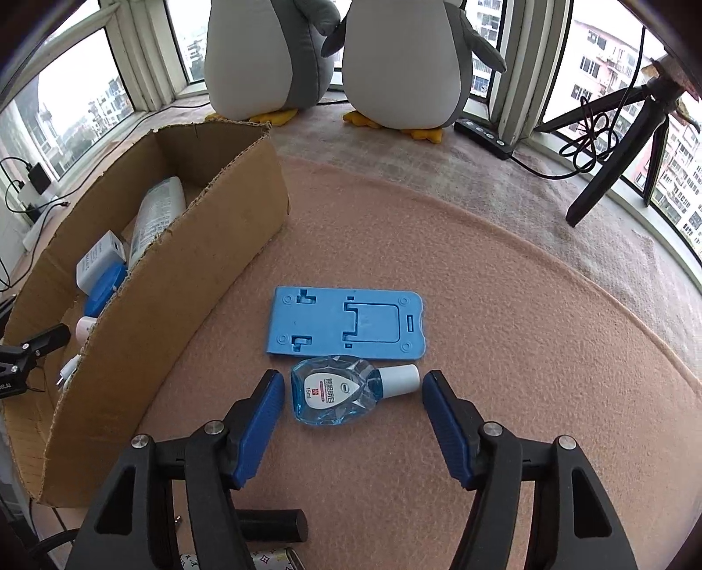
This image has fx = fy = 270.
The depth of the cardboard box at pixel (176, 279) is 100 mm.
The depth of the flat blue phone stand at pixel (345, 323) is 129 mm.
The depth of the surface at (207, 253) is 112 mm.
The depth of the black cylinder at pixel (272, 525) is 81 mm.
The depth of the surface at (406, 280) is 146 mm.
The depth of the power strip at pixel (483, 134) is 214 mm.
